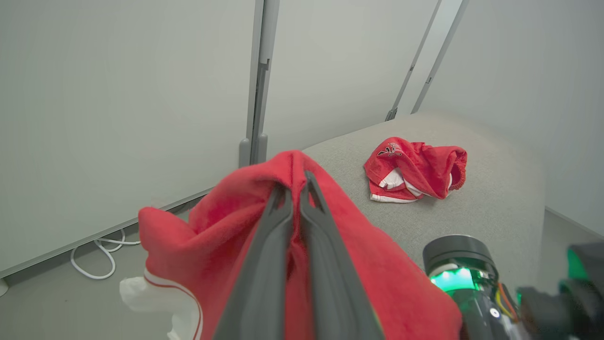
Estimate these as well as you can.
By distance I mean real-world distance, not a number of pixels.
I'm wondering how far pixel [232, 29] is from pixel [480, 74].

124.3 centimetres

Any idea how far pixel [454, 18] is from pixel [204, 72]?

131.9 centimetres

Distance from camera to pixel [63, 145]: does it exceed 30 centimetres?

Yes

Need the farther of pixel [480, 74] and pixel [62, 229] from the camera.

Pixel [480, 74]

How far is it from pixel [63, 145] over to pixel [505, 319]?

68.6 centimetres

In terms of distance to the camera, which is greater: pixel [454, 18] or pixel [232, 29]?

Pixel [454, 18]

Please tell me the depth of pixel [204, 72] as seen from the camera.

57.5 centimetres

